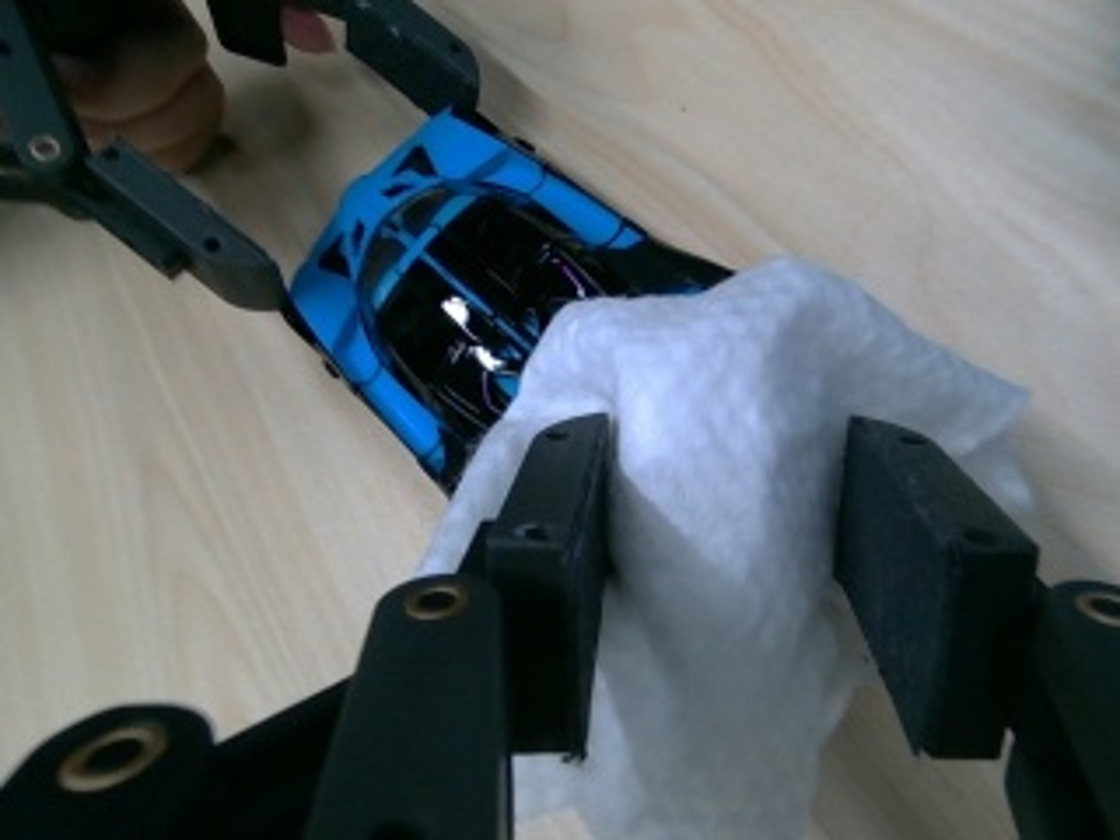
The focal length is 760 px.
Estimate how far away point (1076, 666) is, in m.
0.058
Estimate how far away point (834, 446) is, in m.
0.093
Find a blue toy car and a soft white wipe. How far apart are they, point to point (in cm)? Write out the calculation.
Blue toy car: pixel (467, 239), depth ≈ 16.5 cm
Soft white wipe: pixel (729, 376), depth ≈ 8.6 cm
Difference across the image ≈ 5.9 cm
Depth difference = 16.5 - 8.6 = 7.9 cm
Straight-line distance = √(difference across the image² + depth difference²) = √(5.9² + 7.9²) = 9.9 cm
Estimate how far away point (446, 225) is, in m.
0.167
